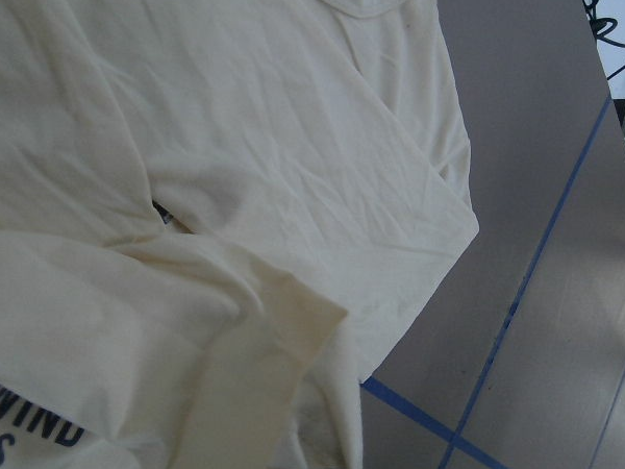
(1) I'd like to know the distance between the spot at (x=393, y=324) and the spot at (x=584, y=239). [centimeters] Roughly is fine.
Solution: Straight line: 34 cm.
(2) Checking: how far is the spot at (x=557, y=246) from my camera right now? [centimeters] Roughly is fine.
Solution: 50 cm.
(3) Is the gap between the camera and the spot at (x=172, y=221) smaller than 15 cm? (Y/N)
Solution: N
